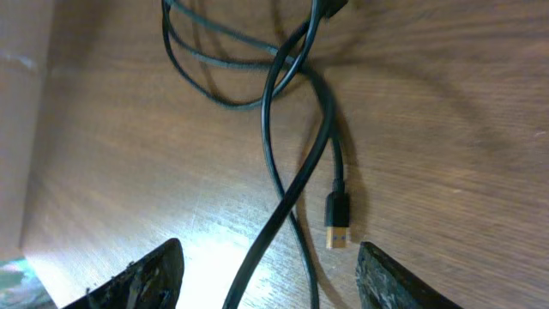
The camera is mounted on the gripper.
Which direction, left or right, aligns the end effector with the small plug at (338, 209)?

Right

From the fingertips, how far forward (along the gripper axis) is the small plug at (338, 209)?

7 centimeters

